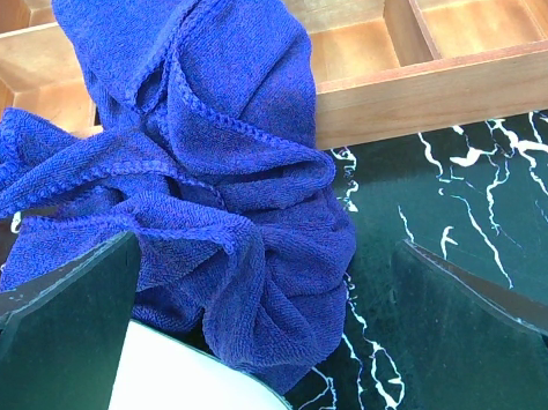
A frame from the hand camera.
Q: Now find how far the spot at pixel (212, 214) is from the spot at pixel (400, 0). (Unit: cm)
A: 16.8
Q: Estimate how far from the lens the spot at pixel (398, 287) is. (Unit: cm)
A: 14.3
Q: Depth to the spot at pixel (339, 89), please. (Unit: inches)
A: 8.2
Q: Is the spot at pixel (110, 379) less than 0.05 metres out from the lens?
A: No
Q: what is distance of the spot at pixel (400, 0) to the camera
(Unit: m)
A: 0.243
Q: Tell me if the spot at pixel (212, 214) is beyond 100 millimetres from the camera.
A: Yes
